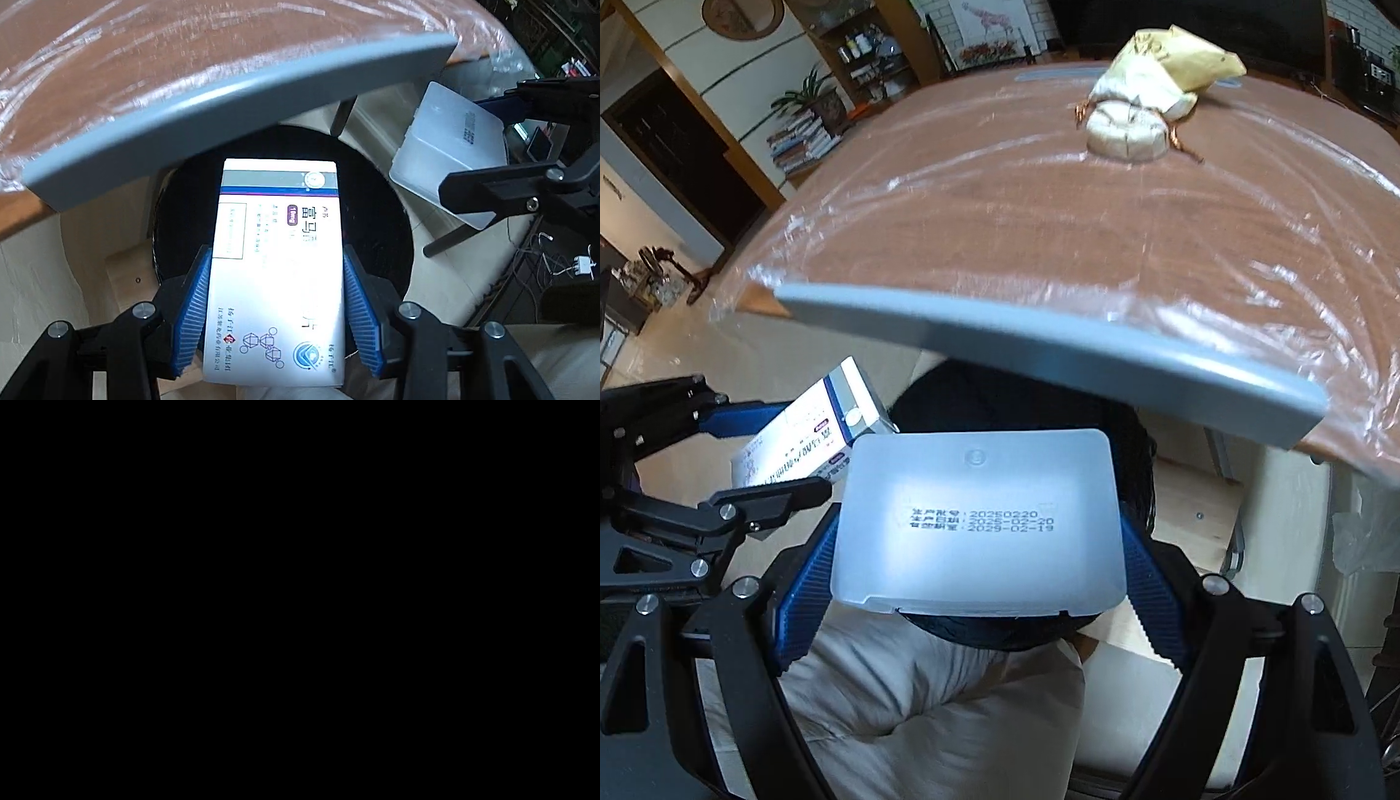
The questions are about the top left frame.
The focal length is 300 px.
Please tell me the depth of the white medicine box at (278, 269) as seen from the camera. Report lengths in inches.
~4.0 in
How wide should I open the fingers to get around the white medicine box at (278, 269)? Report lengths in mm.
~47 mm
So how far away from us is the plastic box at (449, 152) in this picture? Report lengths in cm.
~10.2 cm
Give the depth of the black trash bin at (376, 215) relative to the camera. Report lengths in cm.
~26.1 cm
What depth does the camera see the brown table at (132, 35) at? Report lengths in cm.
~17.0 cm
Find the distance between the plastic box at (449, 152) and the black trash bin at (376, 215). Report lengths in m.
~0.166 m
